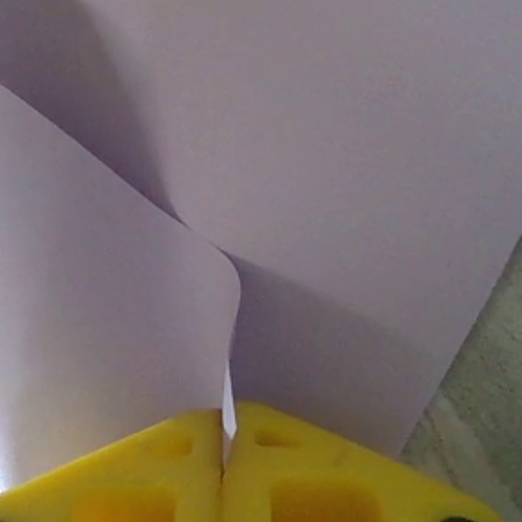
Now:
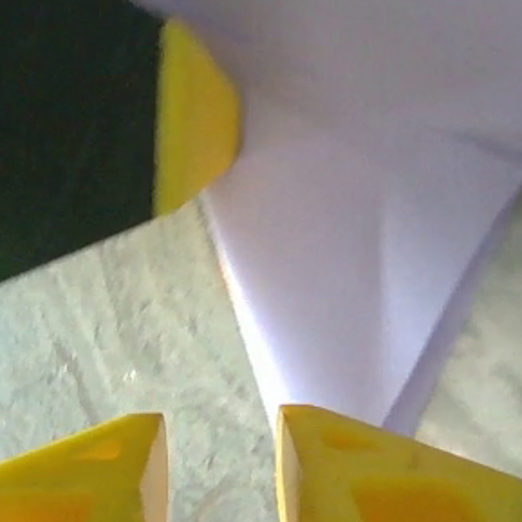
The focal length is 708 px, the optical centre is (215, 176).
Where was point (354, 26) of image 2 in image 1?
[225, 75]
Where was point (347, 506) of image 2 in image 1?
on the gripper
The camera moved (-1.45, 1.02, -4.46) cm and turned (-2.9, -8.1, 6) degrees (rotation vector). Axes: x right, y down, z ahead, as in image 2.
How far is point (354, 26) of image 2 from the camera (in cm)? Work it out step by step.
In image 1: (225, 75)
Lens distortion: small
With the camera's turn undone = (225, 75) rotated by (2.9, 8.1, -6) degrees = (314, 31)
Parallax in x = 314 - 354 = -40 px
Pixels from centre = 314 - 215 = 99 px
Depth = (focal length · move right - pixels from centre · move ahead) / parallax = (708 · (-1.45) - 99 · (-4.46)) / (-40) = (-1026.6 - (-441.54)) / (-40) = -585.06 / (-40) = 14.6 cm
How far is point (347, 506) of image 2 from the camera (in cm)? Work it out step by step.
In image 1: it moves with the camera, so can't triangulate
Depth ≈ 6.6 cm
